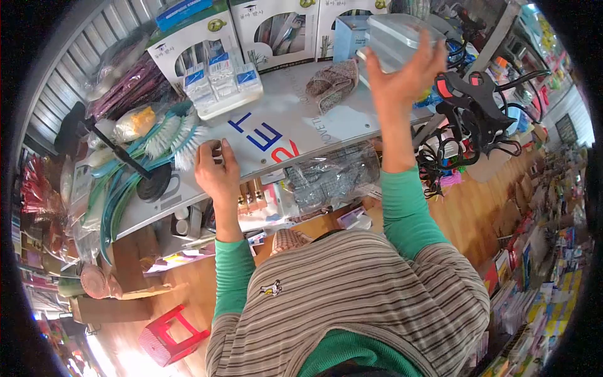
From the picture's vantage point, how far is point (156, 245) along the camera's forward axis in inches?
26.09

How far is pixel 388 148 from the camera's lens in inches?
10.91

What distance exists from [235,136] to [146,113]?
0.23 m

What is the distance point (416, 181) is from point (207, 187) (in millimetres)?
363

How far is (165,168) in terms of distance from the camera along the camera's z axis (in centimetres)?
34.6

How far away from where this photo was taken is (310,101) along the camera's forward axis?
16.27 inches

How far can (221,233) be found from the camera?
336 millimetres

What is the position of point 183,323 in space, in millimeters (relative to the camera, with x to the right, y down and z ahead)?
(-984, 1078, 1062)

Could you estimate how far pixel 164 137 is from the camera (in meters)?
0.32

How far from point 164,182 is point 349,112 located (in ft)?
1.45

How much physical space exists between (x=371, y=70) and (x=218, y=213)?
0.34m

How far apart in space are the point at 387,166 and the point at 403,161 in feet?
0.10

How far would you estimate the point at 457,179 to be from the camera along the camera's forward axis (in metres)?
1.00

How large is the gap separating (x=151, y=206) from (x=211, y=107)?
26.0cm

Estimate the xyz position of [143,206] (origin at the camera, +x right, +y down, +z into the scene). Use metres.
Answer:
(-0.376, 0.036, 0.334)

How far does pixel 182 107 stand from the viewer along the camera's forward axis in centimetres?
36.1

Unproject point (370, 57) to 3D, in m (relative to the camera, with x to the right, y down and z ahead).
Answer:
(0.092, -0.187, 0.209)

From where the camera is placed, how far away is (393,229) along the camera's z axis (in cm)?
32.3
